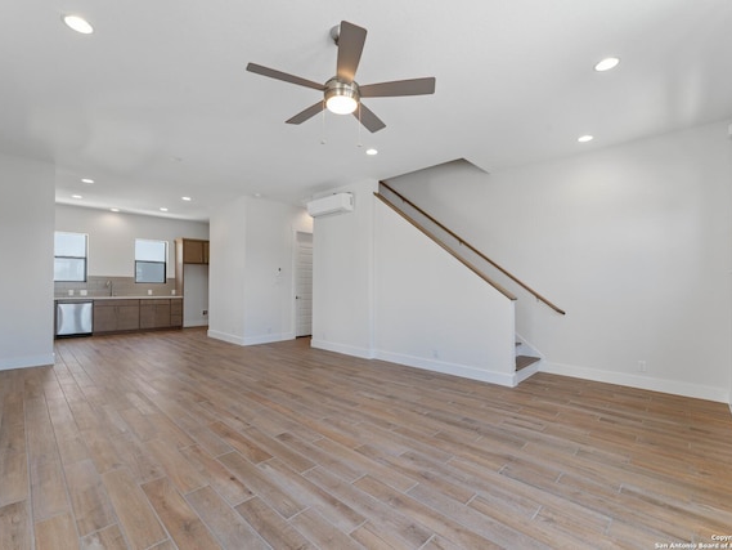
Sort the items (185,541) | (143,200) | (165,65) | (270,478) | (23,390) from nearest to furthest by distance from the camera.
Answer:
(185,541)
(270,478)
(165,65)
(23,390)
(143,200)

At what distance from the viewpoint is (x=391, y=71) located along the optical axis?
2765 mm

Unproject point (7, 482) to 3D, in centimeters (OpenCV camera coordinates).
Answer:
(-214, 123, 200)

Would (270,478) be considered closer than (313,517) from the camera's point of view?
No

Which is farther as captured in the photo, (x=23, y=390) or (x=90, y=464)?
(x=23, y=390)

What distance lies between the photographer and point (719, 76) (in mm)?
2905

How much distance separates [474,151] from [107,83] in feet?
12.7

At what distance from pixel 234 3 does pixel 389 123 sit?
6.19ft

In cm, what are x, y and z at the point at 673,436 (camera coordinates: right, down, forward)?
(242, 127, 286)

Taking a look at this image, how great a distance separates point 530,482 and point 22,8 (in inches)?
169

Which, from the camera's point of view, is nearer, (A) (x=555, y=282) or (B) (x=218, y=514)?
(B) (x=218, y=514)

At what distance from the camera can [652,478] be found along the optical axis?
2.24 m

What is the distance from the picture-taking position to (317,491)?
202 centimetres

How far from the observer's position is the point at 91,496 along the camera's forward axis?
6.20 ft

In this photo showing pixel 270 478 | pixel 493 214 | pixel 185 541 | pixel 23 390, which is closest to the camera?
pixel 185 541

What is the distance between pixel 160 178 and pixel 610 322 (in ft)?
22.2

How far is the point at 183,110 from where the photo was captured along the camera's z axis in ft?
11.0

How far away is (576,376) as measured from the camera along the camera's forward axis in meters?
4.51

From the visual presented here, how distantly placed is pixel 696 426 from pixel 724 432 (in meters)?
0.16

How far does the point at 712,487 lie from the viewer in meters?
2.15

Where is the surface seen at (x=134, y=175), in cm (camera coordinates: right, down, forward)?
(-369, -157, 544)

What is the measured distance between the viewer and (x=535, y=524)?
179cm

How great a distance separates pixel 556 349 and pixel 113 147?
6.24 metres
